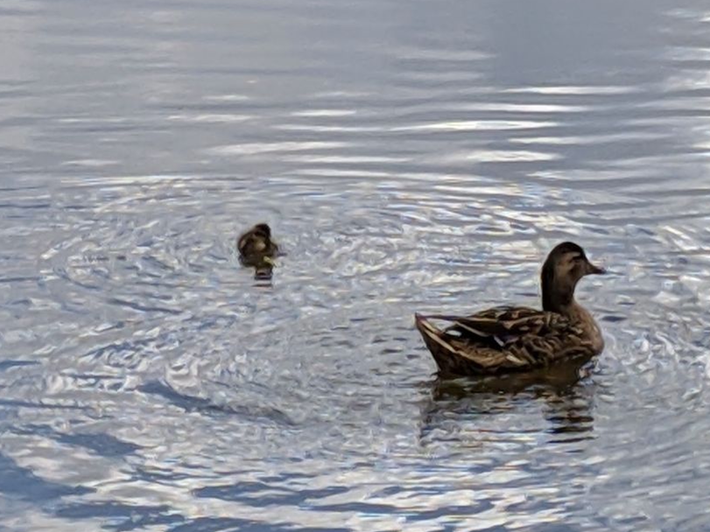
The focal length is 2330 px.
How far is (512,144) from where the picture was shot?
13798 mm

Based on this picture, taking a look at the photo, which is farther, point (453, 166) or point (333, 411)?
point (453, 166)

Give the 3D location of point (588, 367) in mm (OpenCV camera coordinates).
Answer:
(1033, 447, 10307)

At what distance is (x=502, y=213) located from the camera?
495 inches

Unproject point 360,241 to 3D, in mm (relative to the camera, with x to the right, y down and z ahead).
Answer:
(27, -129, 12102)

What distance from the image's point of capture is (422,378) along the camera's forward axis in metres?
10.2

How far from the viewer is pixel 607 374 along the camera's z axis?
10.2 metres

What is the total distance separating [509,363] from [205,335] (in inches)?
54.9

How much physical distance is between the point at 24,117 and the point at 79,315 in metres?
3.90

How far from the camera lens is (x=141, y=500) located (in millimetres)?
8383

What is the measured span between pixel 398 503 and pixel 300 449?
73cm

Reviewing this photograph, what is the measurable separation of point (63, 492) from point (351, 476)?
109 cm

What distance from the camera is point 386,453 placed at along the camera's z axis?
912cm

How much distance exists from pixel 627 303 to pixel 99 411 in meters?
3.01

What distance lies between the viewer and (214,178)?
1305 centimetres

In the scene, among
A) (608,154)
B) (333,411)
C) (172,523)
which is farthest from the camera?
(608,154)

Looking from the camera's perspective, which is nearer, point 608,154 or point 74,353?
point 74,353

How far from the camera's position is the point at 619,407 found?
9.68 m

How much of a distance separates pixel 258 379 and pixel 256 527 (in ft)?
5.87

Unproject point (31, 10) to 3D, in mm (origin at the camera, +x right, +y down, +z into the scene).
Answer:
(-2425, -1921, 17529)

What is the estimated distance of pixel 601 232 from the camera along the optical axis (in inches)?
478

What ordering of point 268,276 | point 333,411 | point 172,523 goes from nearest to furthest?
point 172,523
point 333,411
point 268,276

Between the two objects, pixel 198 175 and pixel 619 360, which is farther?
pixel 198 175
